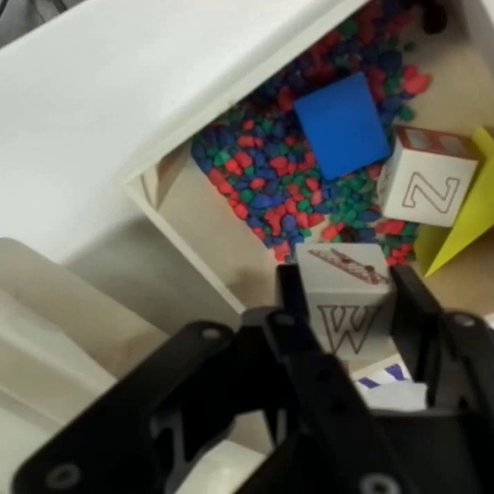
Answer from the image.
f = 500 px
the blue block located at <344, 127> width (real): 2.9 cm
the blue block located at <344, 127> or the pale letter cube located at <348, 326> in front: the pale letter cube
the yellow wedge located at <479, 206> depth: 20.4 cm
